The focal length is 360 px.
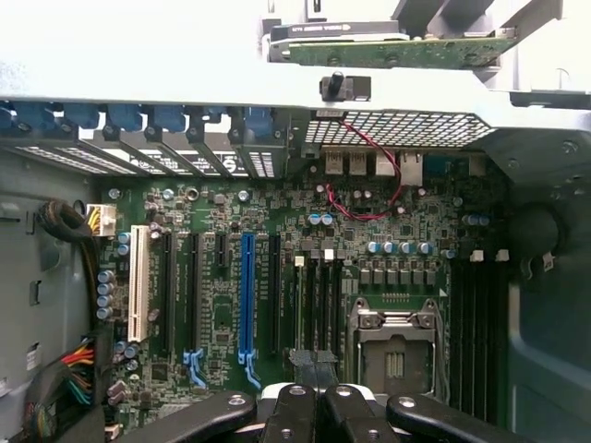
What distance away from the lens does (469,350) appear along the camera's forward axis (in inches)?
11.31

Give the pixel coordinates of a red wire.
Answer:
[399, 172]

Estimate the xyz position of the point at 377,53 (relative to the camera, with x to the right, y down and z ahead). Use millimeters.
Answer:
(55, -116, 241)

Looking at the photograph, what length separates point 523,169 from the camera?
0.226 metres

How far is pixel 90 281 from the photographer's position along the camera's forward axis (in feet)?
0.912

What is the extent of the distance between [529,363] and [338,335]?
143 mm

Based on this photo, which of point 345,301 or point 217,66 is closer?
point 217,66

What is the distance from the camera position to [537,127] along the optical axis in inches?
6.23

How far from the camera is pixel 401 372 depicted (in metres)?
0.286

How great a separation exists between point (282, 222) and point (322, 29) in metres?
0.139

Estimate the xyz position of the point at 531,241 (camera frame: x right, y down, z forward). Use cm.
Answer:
(17.5, 1.1, 26.6)

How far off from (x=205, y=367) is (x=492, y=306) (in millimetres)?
233

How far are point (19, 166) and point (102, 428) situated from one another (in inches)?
7.20

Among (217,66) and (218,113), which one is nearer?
(217,66)

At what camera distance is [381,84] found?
5.50 inches

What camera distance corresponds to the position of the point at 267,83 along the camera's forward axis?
0.137 metres

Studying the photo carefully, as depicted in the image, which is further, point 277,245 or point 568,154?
point 277,245

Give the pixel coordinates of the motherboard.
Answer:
(305,276)

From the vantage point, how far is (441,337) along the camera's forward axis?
0.288 metres
